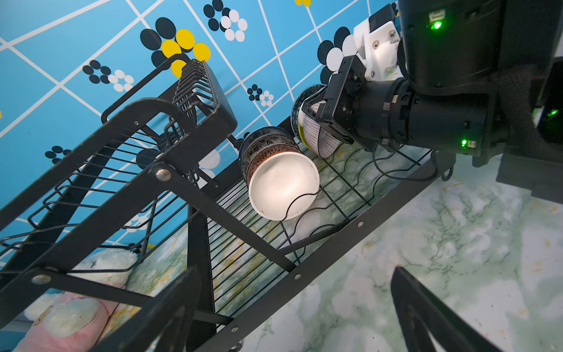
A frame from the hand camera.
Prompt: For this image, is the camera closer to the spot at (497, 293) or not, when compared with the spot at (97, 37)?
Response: yes

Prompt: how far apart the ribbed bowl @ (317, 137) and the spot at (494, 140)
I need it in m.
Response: 0.181

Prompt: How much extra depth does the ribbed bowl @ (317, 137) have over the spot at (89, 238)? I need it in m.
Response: 0.157

